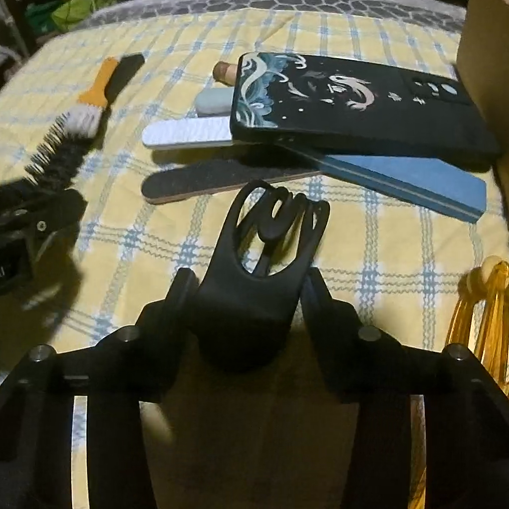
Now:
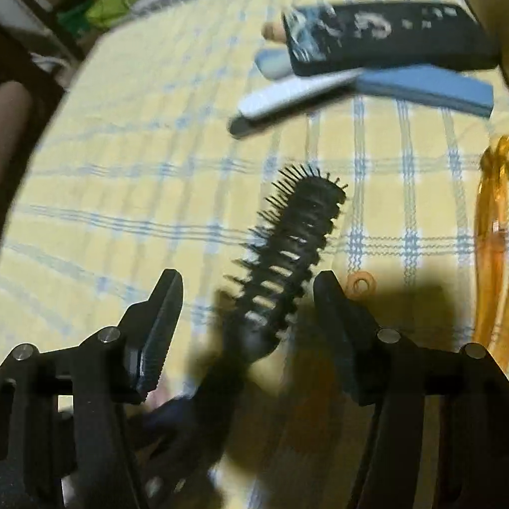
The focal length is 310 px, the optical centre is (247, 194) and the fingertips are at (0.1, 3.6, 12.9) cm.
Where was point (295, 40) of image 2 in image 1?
[244, 95]
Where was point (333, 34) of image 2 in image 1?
[296, 95]
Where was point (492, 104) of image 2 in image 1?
[484, 209]
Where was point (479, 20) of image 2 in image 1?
[474, 102]
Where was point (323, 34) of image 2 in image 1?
[283, 92]
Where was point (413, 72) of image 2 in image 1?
[391, 160]
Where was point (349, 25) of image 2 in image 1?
[320, 85]
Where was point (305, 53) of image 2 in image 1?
[251, 115]
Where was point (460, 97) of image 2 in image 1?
[445, 195]
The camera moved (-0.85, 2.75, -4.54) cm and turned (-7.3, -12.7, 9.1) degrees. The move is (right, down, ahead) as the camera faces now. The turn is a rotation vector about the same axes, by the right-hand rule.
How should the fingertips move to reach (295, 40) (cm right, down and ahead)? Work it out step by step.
Same point in image 1: (244, 95)
Lens distortion: too large to triangulate
Depth ≈ 17.9 cm
Right of the camera ≈ 3.1 cm
Down from the camera ≈ -9.8 cm
Offset = (right, down, depth) − fingertips = (3.1, -9.8, 17.9) − (0.1, 3.6, 12.9) = (3.0, -13.4, 5.0) cm
If I closed now, would that point be between the fingertips? no
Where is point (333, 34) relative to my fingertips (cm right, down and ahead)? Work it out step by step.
Same point in image 1: (296, 95)
Lens distortion: too large to triangulate
Depth ≈ 17.2 cm
Right of the camera ≈ 5.4 cm
Down from the camera ≈ -10.1 cm
Offset = (right, down, depth) − fingertips = (5.4, -10.1, 17.2) − (0.1, 3.6, 12.9) = (5.3, -13.7, 4.3) cm
If I closed now, would that point be between the fingertips? no
